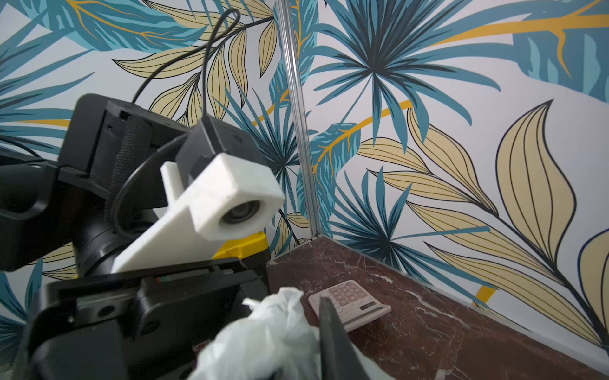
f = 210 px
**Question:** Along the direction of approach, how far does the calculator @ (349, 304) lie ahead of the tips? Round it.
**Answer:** approximately 22 centimeters

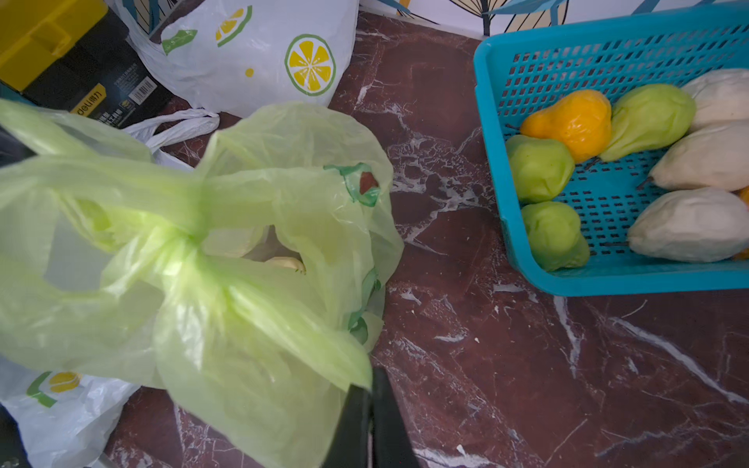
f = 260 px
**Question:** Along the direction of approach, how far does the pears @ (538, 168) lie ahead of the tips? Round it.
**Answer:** approximately 22 centimeters

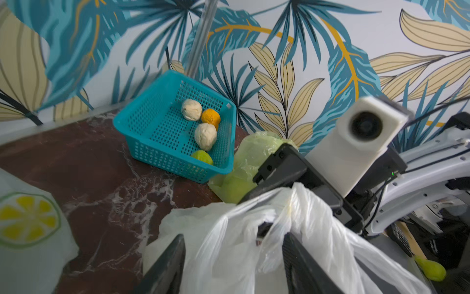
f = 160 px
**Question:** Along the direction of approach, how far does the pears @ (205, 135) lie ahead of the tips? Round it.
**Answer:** approximately 40 centimeters

